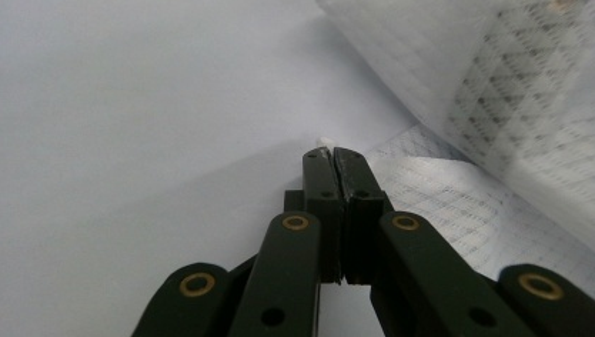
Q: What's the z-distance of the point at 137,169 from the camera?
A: 10.7 centimetres
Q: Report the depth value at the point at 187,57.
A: 12.5 centimetres
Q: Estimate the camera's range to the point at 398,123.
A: 13.5 centimetres
